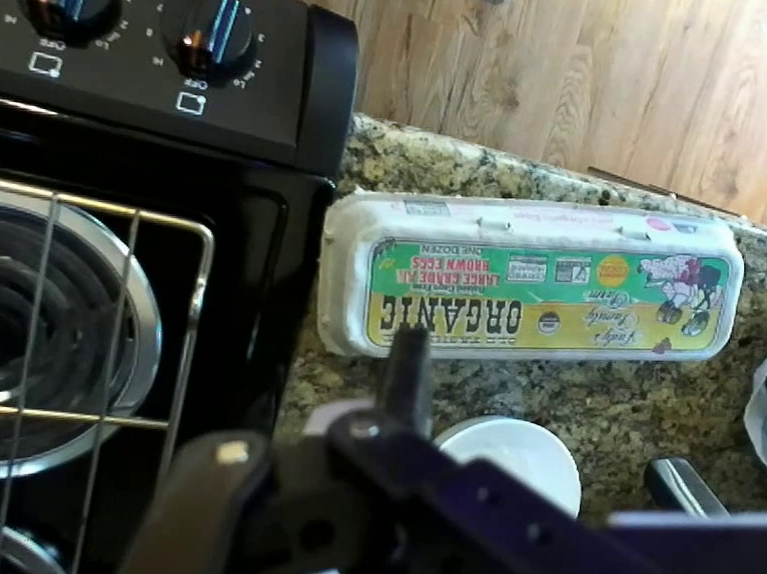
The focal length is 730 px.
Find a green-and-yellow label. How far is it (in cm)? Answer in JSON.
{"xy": [516, 298], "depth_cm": 46.8}
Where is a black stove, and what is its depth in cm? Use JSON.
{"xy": [97, 93], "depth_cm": 40.6}
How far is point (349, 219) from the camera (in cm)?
44.0
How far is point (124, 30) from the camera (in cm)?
41.6
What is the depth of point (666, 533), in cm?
9.4
